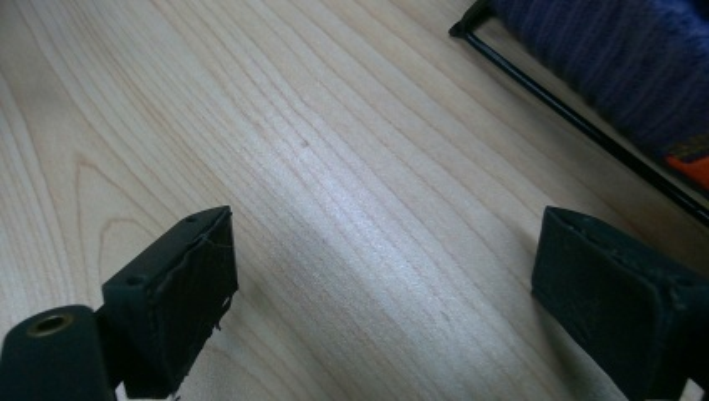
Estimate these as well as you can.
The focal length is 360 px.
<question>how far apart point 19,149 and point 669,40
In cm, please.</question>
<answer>roughly 19.6 cm</answer>
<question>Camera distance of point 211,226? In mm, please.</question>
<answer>roughly 78 mm</answer>
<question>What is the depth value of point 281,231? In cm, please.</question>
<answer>roughly 11.2 cm</answer>
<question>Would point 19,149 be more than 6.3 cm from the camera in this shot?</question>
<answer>yes</answer>
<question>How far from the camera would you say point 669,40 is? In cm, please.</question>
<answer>roughly 7.3 cm</answer>
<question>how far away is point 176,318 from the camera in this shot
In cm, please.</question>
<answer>roughly 6.4 cm</answer>
